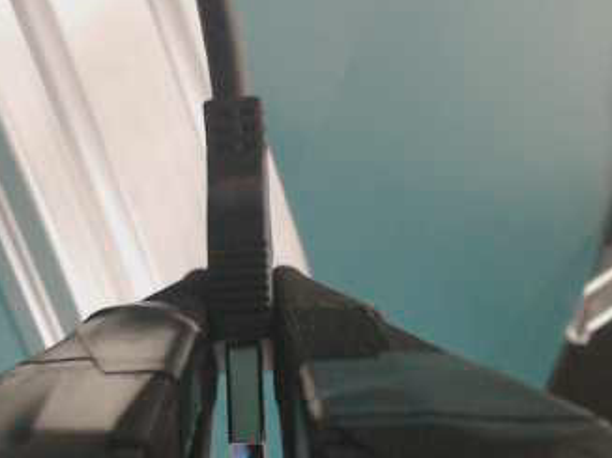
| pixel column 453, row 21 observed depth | 35.1 cm |
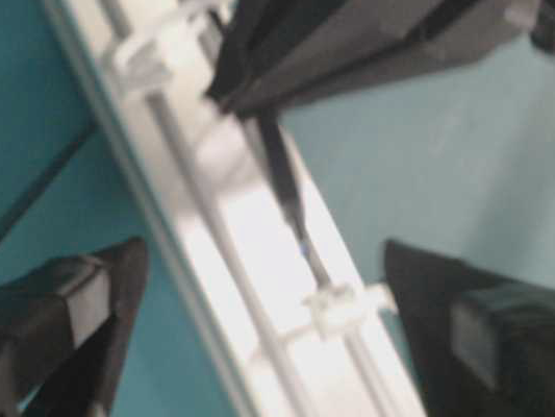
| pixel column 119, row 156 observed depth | 24.8 cm |
